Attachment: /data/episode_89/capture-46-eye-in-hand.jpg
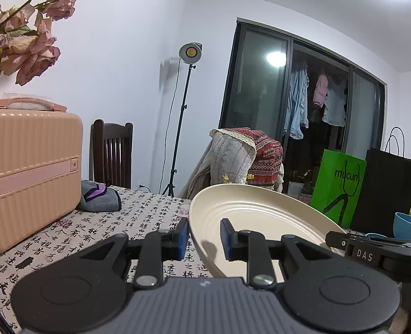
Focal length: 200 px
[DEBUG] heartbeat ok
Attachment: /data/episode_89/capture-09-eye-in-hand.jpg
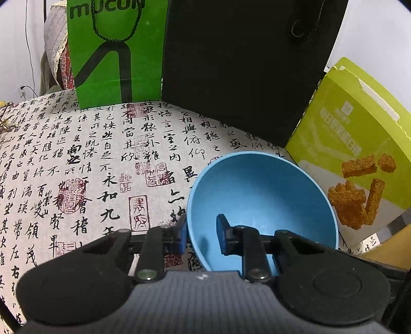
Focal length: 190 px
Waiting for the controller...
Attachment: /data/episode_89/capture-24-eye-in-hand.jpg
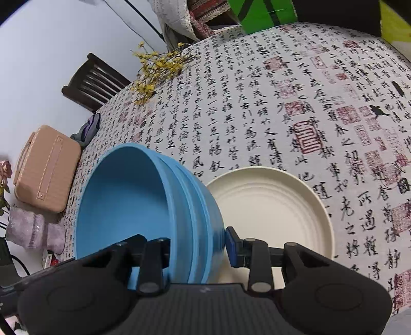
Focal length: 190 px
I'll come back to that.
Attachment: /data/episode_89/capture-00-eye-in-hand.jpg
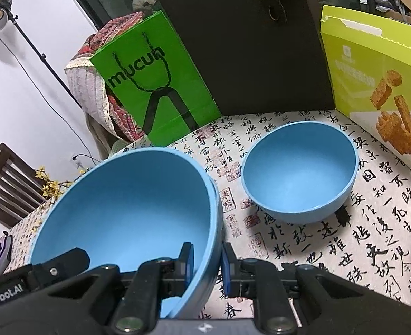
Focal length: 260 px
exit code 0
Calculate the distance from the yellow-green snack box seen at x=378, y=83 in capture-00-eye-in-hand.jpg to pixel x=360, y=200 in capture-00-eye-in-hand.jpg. Around 16.0 cm, point to point.
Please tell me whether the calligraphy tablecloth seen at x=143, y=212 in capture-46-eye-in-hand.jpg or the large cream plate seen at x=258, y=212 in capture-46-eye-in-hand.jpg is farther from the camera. The calligraphy tablecloth is further away.
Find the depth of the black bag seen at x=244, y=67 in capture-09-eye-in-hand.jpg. Depth: 26.3 cm.
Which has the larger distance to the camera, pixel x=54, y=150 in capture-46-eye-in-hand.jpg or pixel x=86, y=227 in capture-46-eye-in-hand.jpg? Pixel x=86, y=227 in capture-46-eye-in-hand.jpg lies farther out.
